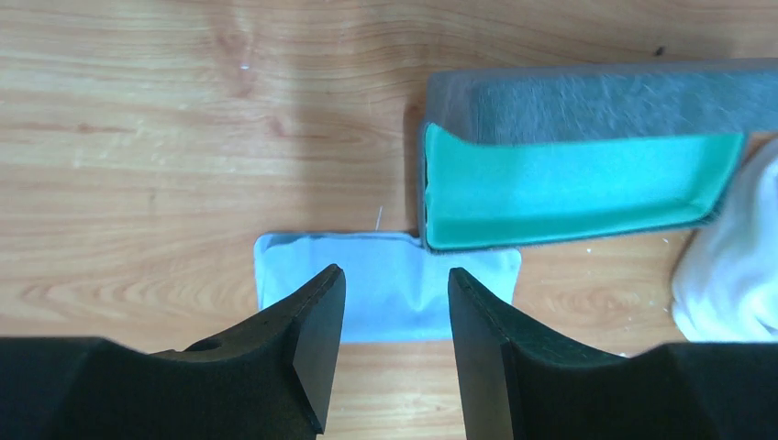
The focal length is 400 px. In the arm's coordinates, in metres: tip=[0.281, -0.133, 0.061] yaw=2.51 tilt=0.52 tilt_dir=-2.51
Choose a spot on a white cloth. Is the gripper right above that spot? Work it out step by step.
White cloth: at (725, 280)
Going straight down, the gripper lands at: (378, 221)
Error right in the image ≈ 0.181 m
Error up in the image ≈ -0.030 m
Image right, in the arm's axes = (cos(yaw), sin(yaw)) = (cos(2.51), sin(2.51)) = (-0.807, 0.590)
Image up, in the arm's axes = (-sin(yaw), cos(yaw)) = (-0.590, -0.807)
Move = error right × image right + error up × image up = 0.181 × (-0.807, 0.590) + (-0.030) × (-0.590, -0.807) = (-0.128, 0.131) m
Target = tip + move = (0.281, -0.133) + (-0.128, 0.131) = (0.153, -0.002) m
Distance to move = √((-0.128)² + 0.131²) = 0.183 m
Lined up (within 0.02 m)? 0.183 ≥ 0.02, so no
